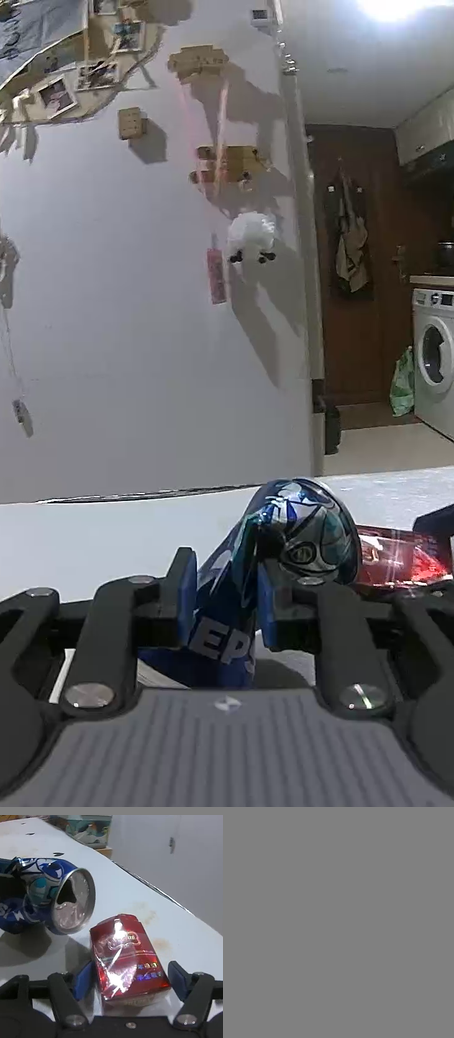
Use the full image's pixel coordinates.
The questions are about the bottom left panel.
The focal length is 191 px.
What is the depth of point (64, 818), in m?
1.050
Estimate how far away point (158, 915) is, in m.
0.262
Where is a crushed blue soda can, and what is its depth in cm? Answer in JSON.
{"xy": [39, 896], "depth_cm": 12.2}
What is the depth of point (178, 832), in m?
0.826
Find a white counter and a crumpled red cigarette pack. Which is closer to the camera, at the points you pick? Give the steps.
White counter: pixel (0, 945), depth ≈ 16.8 cm
Crumpled red cigarette pack: pixel (128, 960), depth ≈ 12.9 cm
Compare the depths: 12.9 < 16.8
Closer: crumpled red cigarette pack
